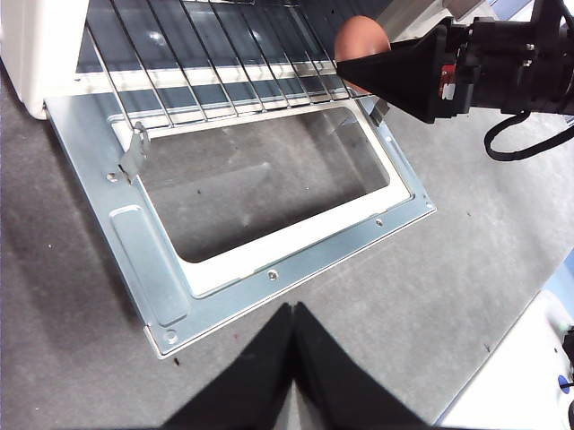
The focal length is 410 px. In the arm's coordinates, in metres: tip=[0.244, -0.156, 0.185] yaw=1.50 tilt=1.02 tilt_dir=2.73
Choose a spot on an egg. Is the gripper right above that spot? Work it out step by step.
Egg: pixel (360, 40)
Where the gripper would land: (165, 398)
Offset right in the picture ≈ 0.084 m
Offset up in the picture ≈ 0.255 m
Picture right, in the arm's axes = (cos(yaw), sin(yaw)) = (cos(1.50), sin(1.50)) = (0.071, 0.997)
Picture up, in the arm's axes = (-sin(yaw), cos(yaw)) = (-0.997, 0.071)
Move = offset right × picture right + offset up × picture up = 0.084 × (0.071, 0.997) + 0.255 × (-0.997, 0.071) = (-0.248, 0.102) m
Goal = tip + move = (0.244, -0.156) + (-0.248, 0.102) = (-0.004, -0.054) m
Distance to move = √((-0.248)² + 0.102²) = 0.268 m
Lined up (within 0.02 m)? 0.268 ≥ 0.02, so no
